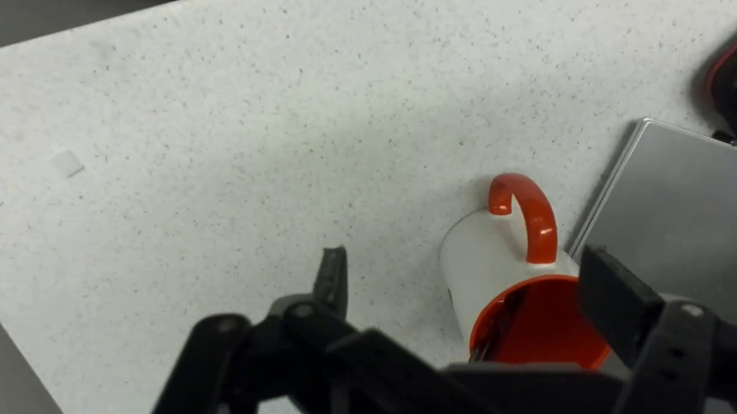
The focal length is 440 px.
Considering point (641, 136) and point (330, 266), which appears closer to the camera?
point (330, 266)

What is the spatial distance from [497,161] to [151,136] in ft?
0.765

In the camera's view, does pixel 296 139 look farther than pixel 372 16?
Yes

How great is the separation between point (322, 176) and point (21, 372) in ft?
1.156

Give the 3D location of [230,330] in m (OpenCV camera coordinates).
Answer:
(-0.033, 0.030, 0.106)

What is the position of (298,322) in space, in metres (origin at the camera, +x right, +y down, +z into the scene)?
(-0.017, 0.029, 0.111)

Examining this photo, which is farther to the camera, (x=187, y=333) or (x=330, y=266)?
(x=187, y=333)

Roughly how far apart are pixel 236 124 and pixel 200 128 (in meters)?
0.024

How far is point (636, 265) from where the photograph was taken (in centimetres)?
32.6

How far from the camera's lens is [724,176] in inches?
11.74

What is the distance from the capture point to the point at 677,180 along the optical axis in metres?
0.300

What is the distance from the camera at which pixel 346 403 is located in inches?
3.82

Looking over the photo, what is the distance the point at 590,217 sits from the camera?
0.315 metres

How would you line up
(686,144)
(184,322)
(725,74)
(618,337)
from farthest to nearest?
(184,322) → (686,144) → (725,74) → (618,337)

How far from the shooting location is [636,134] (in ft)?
0.956

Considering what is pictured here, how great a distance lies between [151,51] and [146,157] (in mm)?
69

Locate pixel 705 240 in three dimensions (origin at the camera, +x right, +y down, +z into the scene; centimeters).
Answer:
(24.5, 2.5, 31.6)

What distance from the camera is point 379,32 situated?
0.893 feet

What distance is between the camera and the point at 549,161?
1.003 ft

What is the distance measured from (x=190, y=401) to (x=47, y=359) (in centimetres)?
36.4

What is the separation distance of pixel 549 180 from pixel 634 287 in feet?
0.644

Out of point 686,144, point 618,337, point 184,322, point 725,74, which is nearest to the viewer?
point 618,337

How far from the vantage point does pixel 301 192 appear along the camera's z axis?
0.312 meters
